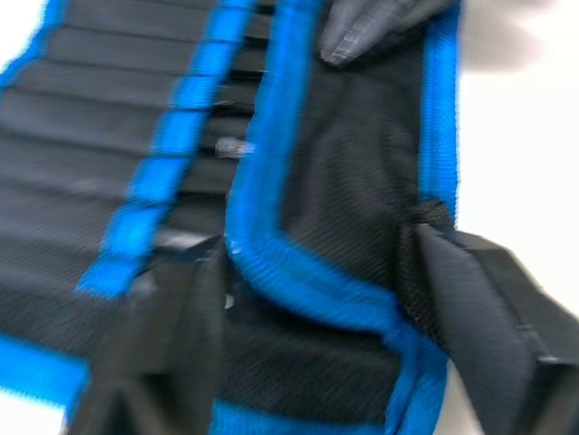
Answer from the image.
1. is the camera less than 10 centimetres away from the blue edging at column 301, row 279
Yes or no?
Yes.
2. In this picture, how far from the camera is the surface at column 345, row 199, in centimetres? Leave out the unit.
9.5
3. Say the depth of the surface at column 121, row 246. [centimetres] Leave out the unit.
9.0
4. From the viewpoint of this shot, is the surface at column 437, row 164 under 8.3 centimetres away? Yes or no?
No.
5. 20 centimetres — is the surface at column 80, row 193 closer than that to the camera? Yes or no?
Yes.
